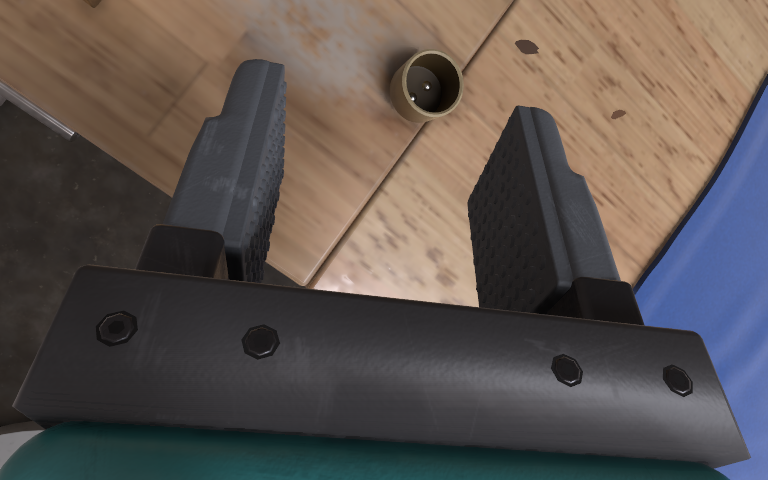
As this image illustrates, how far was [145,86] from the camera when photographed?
0.207 meters

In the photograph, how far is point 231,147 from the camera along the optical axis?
9.0 centimetres

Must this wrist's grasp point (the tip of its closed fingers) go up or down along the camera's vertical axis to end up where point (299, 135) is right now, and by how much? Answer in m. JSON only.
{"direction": "up", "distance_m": 0.024}

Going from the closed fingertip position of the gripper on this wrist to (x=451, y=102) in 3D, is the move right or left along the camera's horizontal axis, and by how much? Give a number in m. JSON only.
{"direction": "right", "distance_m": 0.031}

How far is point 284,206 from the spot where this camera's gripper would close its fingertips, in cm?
11.1

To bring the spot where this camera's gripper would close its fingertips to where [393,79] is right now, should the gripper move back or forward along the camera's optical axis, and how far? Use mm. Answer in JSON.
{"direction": "forward", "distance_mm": 104}

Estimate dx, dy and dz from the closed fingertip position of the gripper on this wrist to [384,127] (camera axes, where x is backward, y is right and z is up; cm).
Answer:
(-11.1, -0.1, 3.0)

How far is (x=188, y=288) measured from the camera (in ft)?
0.213

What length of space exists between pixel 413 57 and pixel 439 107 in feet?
0.108

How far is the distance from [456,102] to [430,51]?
0.085 feet

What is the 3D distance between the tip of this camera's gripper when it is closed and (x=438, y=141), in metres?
0.126

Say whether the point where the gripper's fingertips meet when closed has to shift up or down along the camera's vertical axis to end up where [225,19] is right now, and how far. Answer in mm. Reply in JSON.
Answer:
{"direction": "up", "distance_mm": 73}

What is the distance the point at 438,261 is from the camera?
0.254 meters

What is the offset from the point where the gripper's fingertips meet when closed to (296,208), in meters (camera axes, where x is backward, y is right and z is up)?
(-0.101, -0.044, -0.011)

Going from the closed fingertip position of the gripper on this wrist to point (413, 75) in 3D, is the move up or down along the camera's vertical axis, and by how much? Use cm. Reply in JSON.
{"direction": "up", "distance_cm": 5.6}

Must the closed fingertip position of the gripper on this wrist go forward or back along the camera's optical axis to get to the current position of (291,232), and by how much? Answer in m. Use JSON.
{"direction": "forward", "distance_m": 0.101}

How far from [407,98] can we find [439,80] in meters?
0.034

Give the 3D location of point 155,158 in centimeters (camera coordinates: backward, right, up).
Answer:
(-21.0, -10.1, 3.6)

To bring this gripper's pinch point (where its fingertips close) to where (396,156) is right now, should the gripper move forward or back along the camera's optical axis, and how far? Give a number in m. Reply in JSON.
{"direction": "forward", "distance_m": 0.114}

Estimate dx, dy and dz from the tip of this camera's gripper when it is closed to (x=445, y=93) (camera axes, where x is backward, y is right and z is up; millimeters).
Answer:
(-112, 30, 48)
